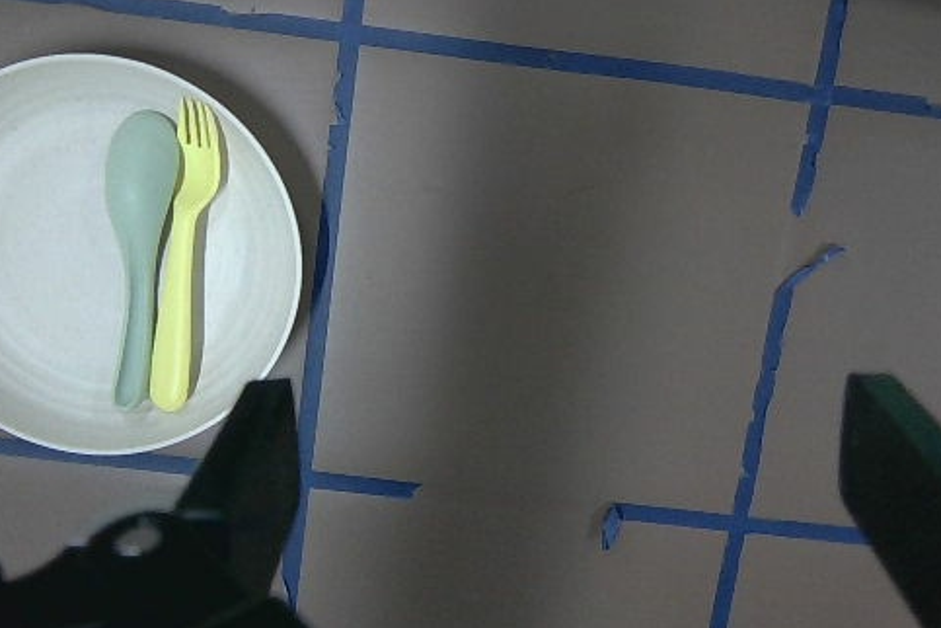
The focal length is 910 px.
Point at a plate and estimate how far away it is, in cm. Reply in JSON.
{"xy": [6, 279], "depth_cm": 46.4}
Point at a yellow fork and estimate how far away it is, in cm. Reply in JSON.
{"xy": [197, 123], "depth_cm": 43.8}
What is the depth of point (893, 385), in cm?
13.8
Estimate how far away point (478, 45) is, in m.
0.450
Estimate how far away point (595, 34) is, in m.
0.451
